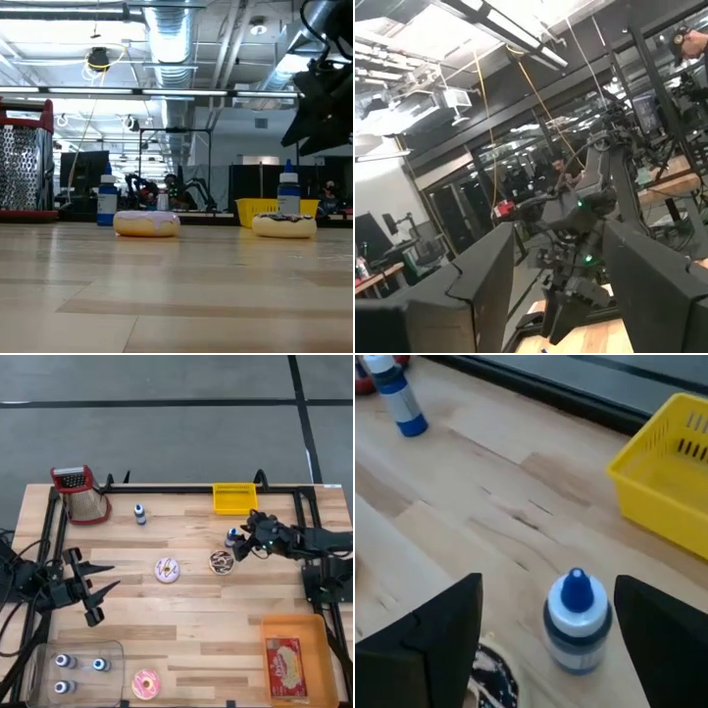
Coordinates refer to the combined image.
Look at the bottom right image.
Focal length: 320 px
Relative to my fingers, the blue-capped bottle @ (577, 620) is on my right.
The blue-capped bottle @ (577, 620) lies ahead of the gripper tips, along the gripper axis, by 1 in.
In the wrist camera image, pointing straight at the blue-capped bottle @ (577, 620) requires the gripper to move down.
